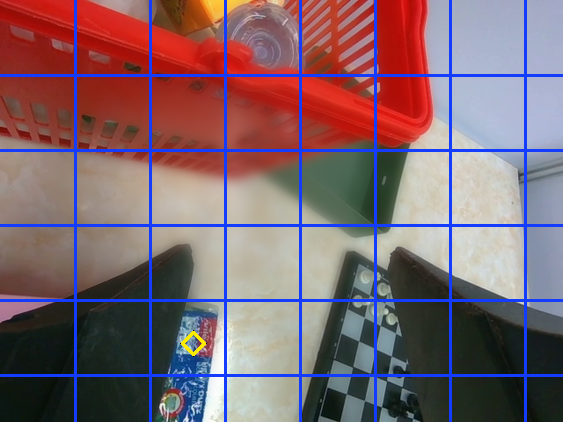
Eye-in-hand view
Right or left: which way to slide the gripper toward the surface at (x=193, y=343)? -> left
